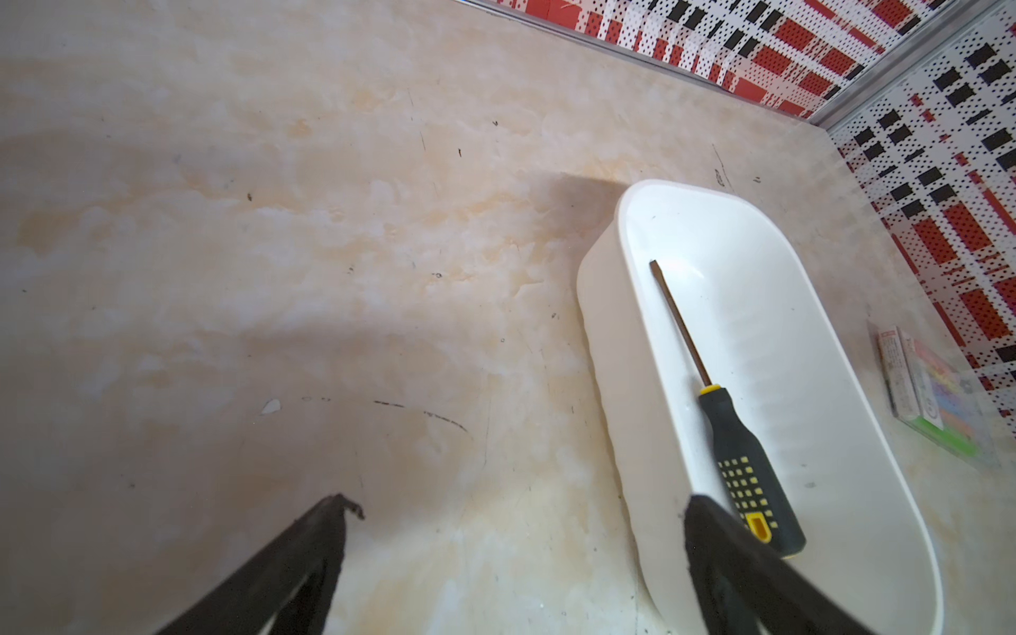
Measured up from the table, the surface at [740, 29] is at 43 mm.
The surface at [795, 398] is 30 mm above the table.
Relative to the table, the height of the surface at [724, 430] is 18 mm.
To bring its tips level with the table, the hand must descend 85 mm.
